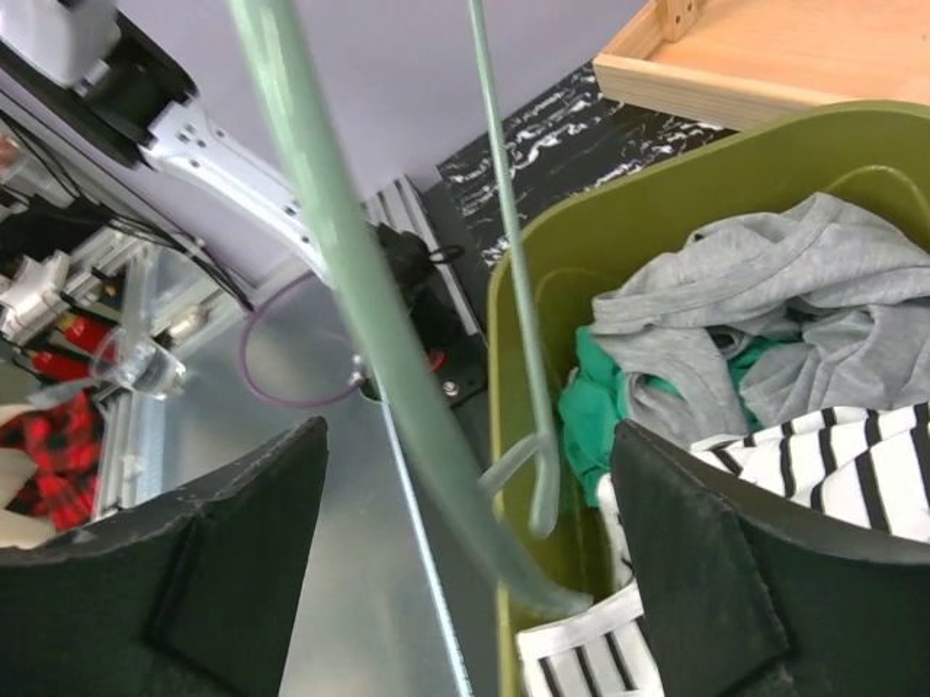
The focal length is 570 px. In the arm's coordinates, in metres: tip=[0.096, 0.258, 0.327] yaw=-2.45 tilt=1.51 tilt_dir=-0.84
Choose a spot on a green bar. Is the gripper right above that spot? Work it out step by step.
Green bar: at (388, 352)
Spot straight below the gripper: (684, 631)
Error right in the picture ≈ 0.006 m, ignoring height (the point only appears left of the landing spot because of the viewpoint)
Error up in the picture ≈ -0.007 m, ignoring height (the point only appears above the landing spot because of the viewpoint)
Picture right, in the arm's axes = (cos(yaw), sin(yaw)) = (cos(-2.45), sin(-2.45)) = (-0.770, -0.638)
Picture up, in the arm's axes = (-sin(yaw), cos(yaw)) = (0.638, -0.770)
Move = error right × picture right + error up × picture up = 0.006 × (-0.770, -0.638) + (-0.007) × (0.638, -0.770) = (-0.009, 0.002) m
New position = tip + move = (0.096, 0.258) + (-0.009, 0.002) = (0.087, 0.260) m
Distance to move = √((-0.009)² + 0.002²) = 0.009 m
Lined up (within 0.02 m)? 0.009 < 0.02, so yes
